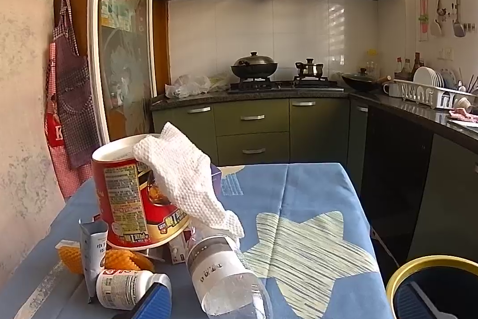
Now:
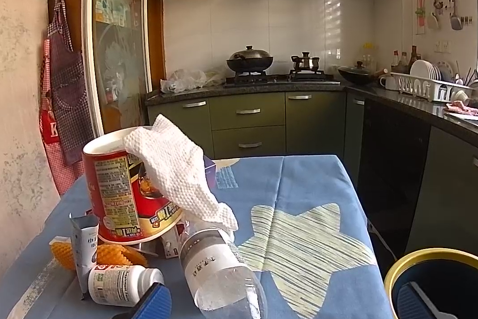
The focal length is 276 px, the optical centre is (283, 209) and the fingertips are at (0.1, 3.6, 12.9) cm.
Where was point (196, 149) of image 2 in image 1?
[203, 157]
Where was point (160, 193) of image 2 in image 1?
[168, 200]
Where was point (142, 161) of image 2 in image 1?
[151, 169]
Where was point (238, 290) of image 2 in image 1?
[245, 296]
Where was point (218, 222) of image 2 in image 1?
[225, 229]
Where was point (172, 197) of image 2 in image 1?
[180, 205]
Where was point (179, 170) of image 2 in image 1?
[187, 178]
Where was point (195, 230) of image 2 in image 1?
[202, 237]
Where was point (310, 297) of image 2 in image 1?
[314, 303]
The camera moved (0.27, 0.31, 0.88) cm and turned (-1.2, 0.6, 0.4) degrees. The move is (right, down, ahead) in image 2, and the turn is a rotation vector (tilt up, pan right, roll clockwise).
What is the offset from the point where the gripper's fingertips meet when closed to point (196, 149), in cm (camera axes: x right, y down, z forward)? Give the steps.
Match in image 1: (203, 157)
Lens distortion: small
Corrected for the turn = (203, 157) rotated by (1.2, -0.6, -0.4) degrees = (199, 151)
Shift in x = 199 - 196 = 3 px, too small to triangulate
Depth by eye ≈ 32.2 cm
Right of the camera ≈ -10.8 cm
Down from the camera ≈ -7.4 cm
Offset = (right, down, depth) - fingertips = (-10.8, -7.4, 32.2) - (0.1, 3.6, 12.9) = (-10.9, -11.0, 19.3) cm
Is that point where the fingertips would close? no
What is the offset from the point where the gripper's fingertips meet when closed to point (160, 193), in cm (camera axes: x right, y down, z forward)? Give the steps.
Match in image 1: (168, 200)
Lens distortion: small
Corrected for the turn = (168, 200) rotated by (1.2, -0.6, -0.4) degrees = (164, 195)
Shift in x = 164 - 160 = 4 px, too small to triangulate
Depth by eye ≈ 28.8 cm
Right of the camera ≈ -13.9 cm
Down from the camera ≈ -1.8 cm
Offset = (right, down, depth) - fingertips = (-13.9, -1.8, 28.8) - (0.1, 3.6, 12.9) = (-14.0, -5.4, 15.9) cm
Is that point where the fingertips would close? no
